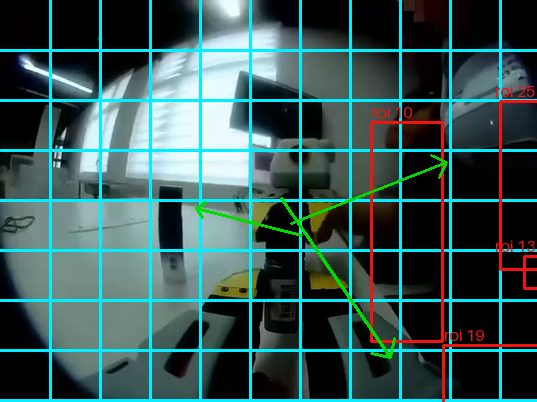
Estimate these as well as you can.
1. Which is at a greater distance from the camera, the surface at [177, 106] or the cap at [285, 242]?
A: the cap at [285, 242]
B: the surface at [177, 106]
B: the surface at [177, 106]
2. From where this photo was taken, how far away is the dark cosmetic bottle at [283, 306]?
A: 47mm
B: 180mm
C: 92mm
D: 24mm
C: 92mm
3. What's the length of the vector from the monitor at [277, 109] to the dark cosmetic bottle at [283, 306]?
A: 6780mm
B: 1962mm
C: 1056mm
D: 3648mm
C: 1056mm
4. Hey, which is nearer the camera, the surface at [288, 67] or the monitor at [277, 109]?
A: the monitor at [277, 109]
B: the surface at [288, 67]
A: the monitor at [277, 109]
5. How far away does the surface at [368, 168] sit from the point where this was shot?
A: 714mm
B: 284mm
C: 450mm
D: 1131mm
D: 1131mm
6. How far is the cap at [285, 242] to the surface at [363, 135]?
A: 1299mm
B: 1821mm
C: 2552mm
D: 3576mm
A: 1299mm
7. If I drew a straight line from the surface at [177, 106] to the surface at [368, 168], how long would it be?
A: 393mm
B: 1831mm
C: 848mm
B: 1831mm
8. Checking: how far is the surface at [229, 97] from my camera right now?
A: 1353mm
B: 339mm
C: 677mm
A: 1353mm
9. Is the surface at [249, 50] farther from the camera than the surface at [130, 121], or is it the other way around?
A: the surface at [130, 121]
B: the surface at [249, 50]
A: the surface at [130, 121]
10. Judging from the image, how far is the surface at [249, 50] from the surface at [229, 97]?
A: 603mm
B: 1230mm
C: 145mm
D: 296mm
A: 603mm
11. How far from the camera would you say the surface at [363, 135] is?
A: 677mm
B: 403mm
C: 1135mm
C: 1135mm
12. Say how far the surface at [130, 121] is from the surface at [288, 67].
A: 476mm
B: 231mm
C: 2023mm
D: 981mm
C: 2023mm
